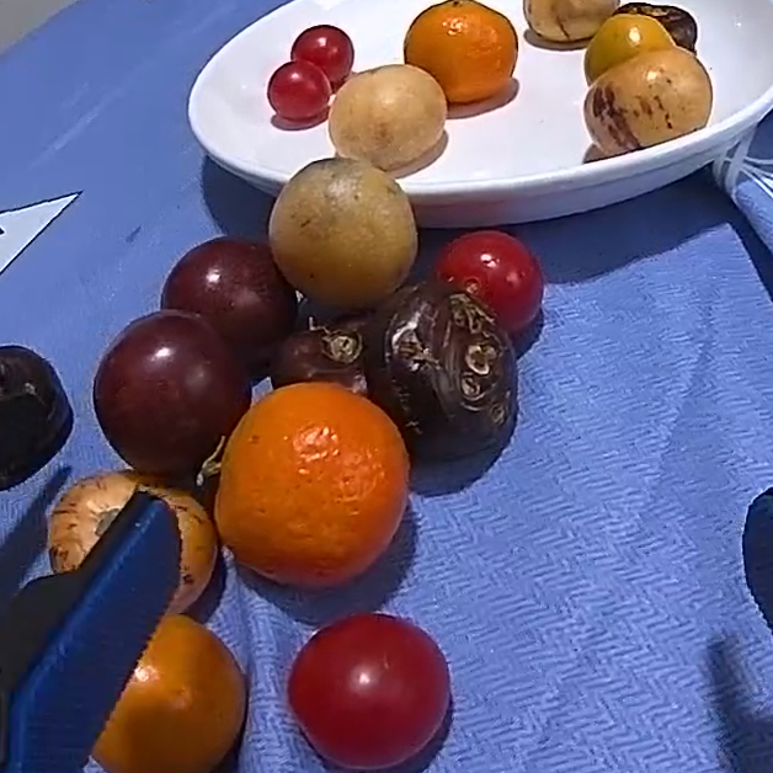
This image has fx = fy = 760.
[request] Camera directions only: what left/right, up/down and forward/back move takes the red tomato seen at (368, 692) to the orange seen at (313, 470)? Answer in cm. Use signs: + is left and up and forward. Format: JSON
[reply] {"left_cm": 1.3, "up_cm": 3.6, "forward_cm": 2.4}
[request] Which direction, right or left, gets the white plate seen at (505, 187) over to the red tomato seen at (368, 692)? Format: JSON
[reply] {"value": "left"}
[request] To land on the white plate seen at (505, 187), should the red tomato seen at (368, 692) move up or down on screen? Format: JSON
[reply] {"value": "up"}
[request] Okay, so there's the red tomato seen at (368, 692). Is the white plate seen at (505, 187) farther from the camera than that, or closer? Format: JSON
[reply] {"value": "farther"}
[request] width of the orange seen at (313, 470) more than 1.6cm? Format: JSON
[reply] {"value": true}
